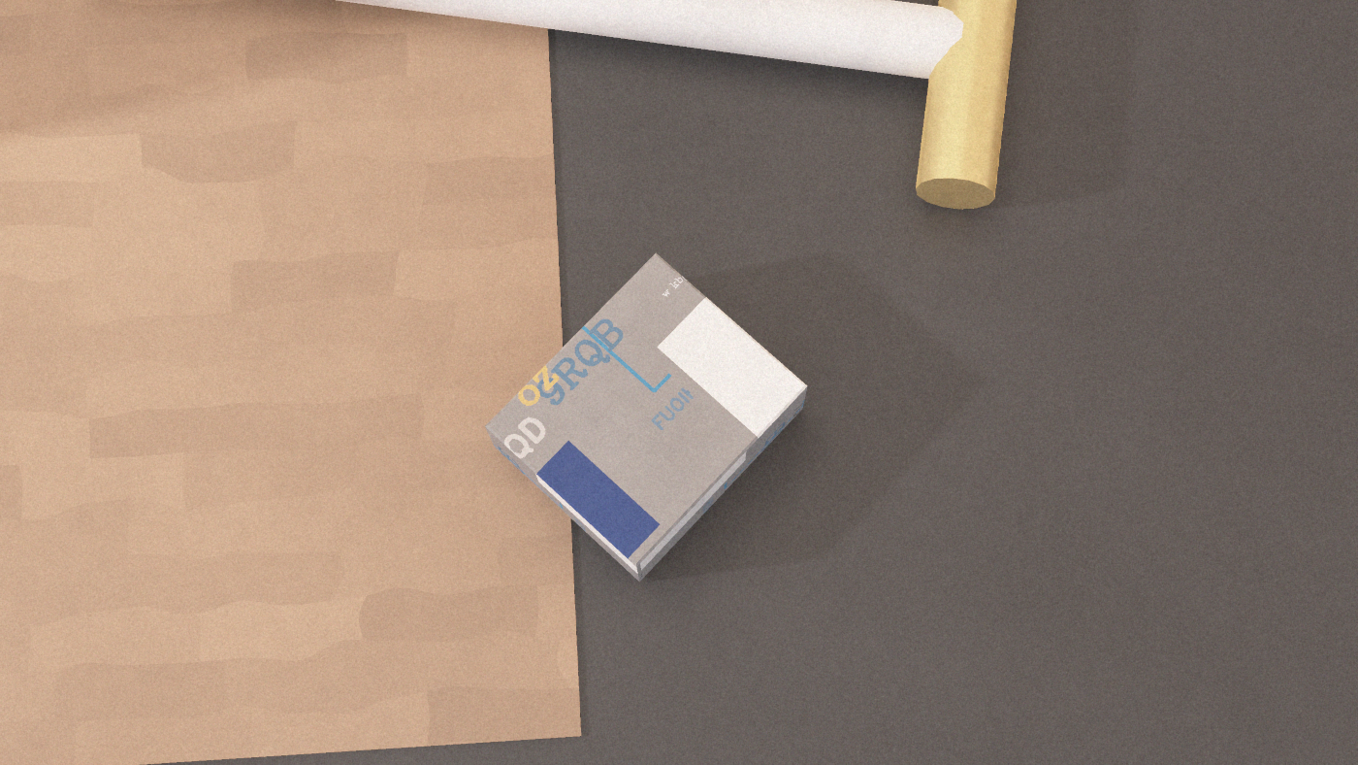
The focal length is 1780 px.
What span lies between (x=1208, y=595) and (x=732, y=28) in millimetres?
249

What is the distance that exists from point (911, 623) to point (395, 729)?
171mm

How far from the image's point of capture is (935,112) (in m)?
0.606

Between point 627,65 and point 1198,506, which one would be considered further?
point 627,65

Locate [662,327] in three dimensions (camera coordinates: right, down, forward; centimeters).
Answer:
(-0.5, -1.8, 57.7)

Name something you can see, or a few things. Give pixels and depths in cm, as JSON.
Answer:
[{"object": "box", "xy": [647, 415], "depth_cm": 56.9}]

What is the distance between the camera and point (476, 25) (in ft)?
2.100

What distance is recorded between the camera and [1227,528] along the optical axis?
0.589m

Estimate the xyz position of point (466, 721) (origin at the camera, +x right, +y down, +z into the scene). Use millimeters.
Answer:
(-69, 109, 574)

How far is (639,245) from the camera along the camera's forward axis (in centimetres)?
61.8

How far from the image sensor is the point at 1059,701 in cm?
57.5

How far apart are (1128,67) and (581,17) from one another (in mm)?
195

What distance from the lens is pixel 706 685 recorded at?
57.7 centimetres

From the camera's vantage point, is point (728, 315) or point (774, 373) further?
point (728, 315)

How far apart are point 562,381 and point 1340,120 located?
291 millimetres

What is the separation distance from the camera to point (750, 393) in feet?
1.873

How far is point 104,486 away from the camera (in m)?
0.596
